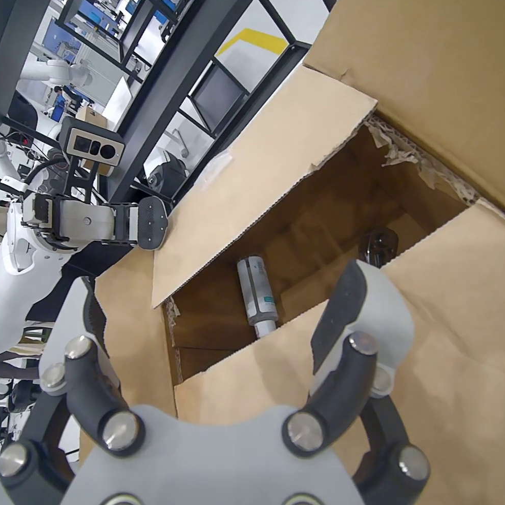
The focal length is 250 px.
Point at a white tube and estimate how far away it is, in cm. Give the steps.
Location: (255, 299)
Edges: (243, 300), (271, 292)
Size in pixels = √((271 - 243)² + (300 - 292)²) = 29 px
Physical size ≈ 3.7 cm
Depth = focal length · physical size / size in pixels = 250 · 3.7 / 29 = 31.9 cm
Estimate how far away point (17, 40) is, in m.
0.462
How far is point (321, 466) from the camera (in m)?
0.051
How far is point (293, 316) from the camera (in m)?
0.314
